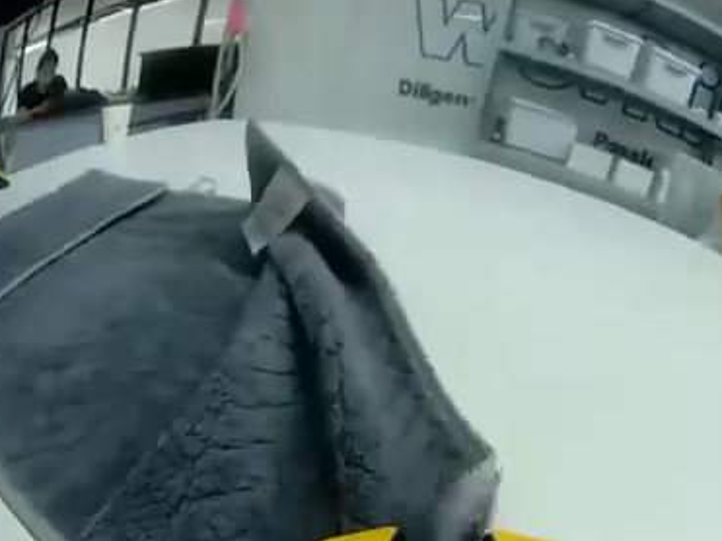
- Which one is closer to the lens, pixel <578, 296> or the towel located at <174, 386>, in this image?
- The towel located at <174, 386>, by the look of it.
- Compared with pixel <462, 6>, is pixel <193, 388> closer to the camera?
- yes
- What's the distance from my viewpoint to pixel <246, 30>? No need to be exact.
- Approximately 8 feet.
- Can you measure pixel <127, 269> to pixel <578, 296>? No need to be exact.
- It comes to 1 foot.
- So which is further, pixel <127, 269> or pixel <471, 98>?
- The more distant is pixel <471, 98>.
- For this image, determine the depth of pixel <580, 106>. No need to be exact.
- I'd say 7 feet.
